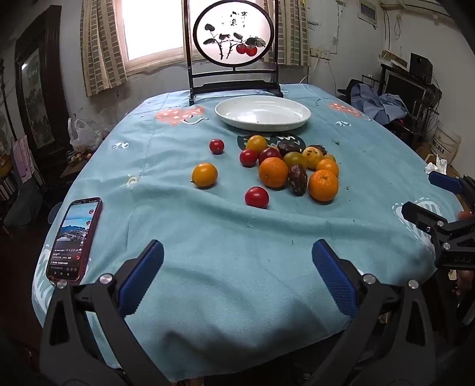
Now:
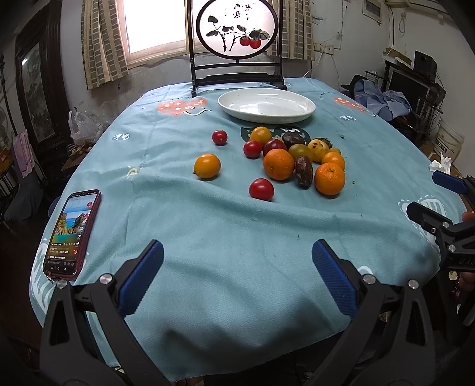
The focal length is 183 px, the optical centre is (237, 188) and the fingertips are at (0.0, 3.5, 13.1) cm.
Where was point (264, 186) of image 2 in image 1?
[259, 194]
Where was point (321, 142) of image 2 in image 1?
[316, 149]
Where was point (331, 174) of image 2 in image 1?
[324, 181]
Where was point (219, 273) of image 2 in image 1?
[215, 277]
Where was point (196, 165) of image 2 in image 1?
[193, 174]
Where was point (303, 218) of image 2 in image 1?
[296, 224]
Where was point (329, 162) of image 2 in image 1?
[323, 169]
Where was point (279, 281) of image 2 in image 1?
[272, 284]
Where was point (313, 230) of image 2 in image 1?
[306, 235]
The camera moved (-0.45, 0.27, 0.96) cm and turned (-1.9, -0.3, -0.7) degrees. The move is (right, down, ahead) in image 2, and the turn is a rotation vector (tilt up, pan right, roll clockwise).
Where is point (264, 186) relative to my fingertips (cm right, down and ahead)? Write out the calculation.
Same point in image 1: (259, 194)
Lens distortion: small
With the camera's turn undone = (259, 194) rotated by (1.9, 0.3, 0.7) degrees = (260, 188)
Shift in x = 260 - 264 = -4 px, too small to triangulate
Depth ≈ 22.1 cm
Right of the camera = (x - centre x) × depth / focal length = (264 - 237) × 22.1 / 183 = 3.3 cm
Down from the camera = (y - centre y) × depth / focal length = (186 - 188) × 22.1 / 183 = -0.2 cm
Offset = (right, down, depth) - fingertips = (3.3, -0.2, 22.1) - (0.0, 3.5, 13.1) = (3.3, -3.7, 9.0) cm
Would closing now pinch that exact spot? no
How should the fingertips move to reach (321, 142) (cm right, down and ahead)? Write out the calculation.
Same point in image 1: (316, 149)
Lens distortion: too large to triangulate
Depth ≈ 28.0 cm
Right of the camera ≈ 14.3 cm
Down from the camera ≈ -7.8 cm
Offset = (right, down, depth) - fingertips = (14.3, -7.8, 28.0) - (0.0, 3.5, 13.1) = (14.3, -11.3, 14.9) cm
Would closing now pinch that exact spot? no
